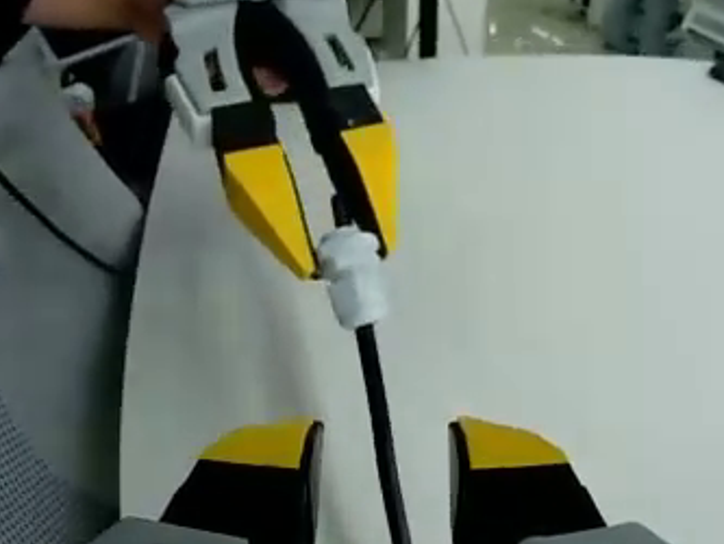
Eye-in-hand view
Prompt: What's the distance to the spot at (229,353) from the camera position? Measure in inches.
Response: Close to 10.0 in.

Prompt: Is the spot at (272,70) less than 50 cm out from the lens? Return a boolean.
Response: True

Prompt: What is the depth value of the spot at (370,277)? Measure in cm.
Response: The depth is 14.4 cm.

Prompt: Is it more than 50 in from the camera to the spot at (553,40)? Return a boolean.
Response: True

